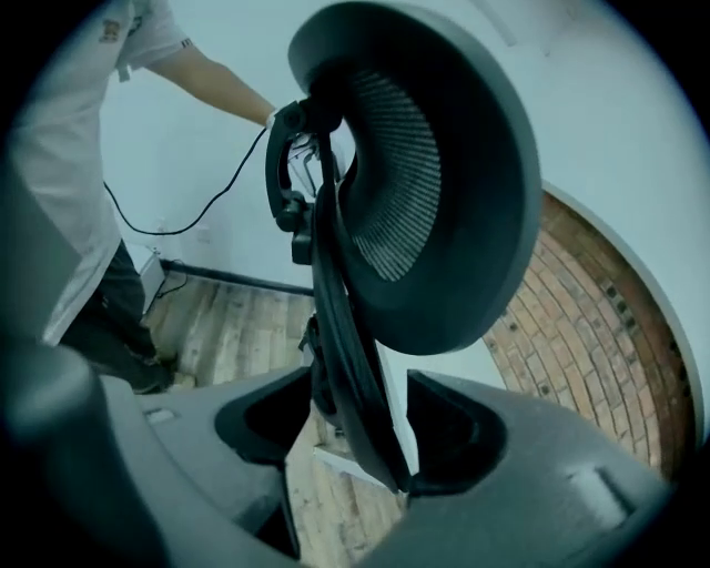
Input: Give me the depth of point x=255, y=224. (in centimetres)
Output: 84.9
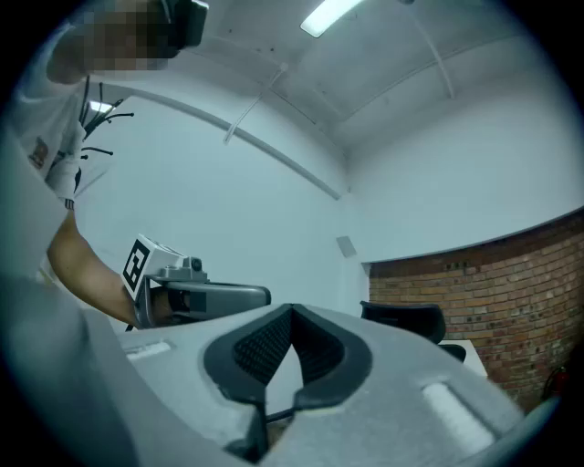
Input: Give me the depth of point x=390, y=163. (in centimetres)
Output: 134.3
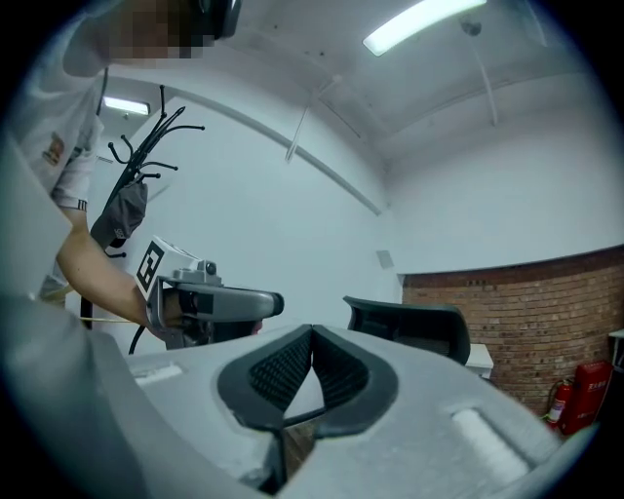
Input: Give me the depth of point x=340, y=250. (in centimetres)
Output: 130.8
